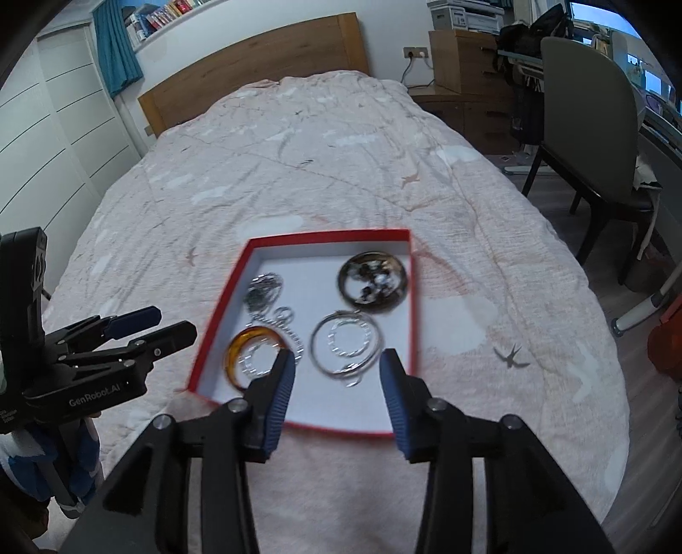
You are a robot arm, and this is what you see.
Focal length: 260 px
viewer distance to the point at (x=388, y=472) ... 16 cm.
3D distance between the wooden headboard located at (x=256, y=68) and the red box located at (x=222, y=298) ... 167 cm.
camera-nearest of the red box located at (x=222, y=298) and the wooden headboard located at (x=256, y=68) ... The red box.
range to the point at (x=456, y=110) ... 115 cm.
